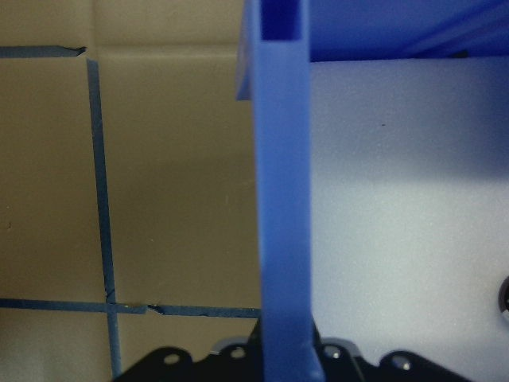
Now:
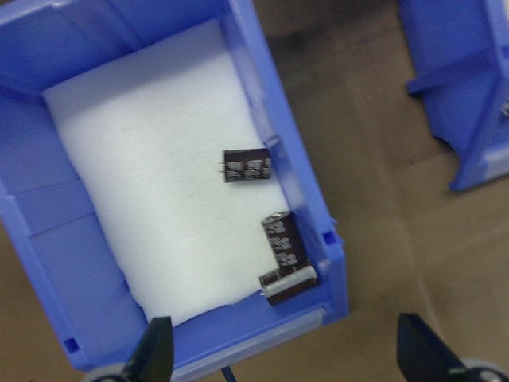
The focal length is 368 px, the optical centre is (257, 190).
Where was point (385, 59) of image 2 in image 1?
out of view
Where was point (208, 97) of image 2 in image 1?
out of view
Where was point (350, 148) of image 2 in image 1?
out of view
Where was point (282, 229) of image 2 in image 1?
out of view
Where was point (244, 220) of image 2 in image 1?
out of view
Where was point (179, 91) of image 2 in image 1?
out of view
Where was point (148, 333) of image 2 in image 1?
on the gripper
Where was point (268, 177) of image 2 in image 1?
out of view
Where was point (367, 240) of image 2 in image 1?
out of view
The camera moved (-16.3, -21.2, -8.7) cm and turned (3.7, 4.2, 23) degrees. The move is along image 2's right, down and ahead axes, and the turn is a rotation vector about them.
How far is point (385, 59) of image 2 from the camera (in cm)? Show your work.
In image 1: out of view, so can't triangulate
Estimated depth ≈ 38.0 cm
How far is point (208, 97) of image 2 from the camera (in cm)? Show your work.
In image 1: out of view, so can't triangulate
Estimated depth ≈ 35.2 cm
